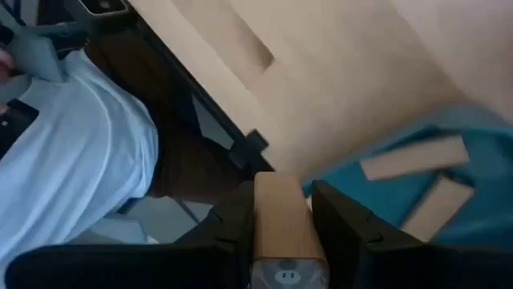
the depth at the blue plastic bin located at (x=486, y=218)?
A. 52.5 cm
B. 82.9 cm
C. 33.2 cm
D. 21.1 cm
D
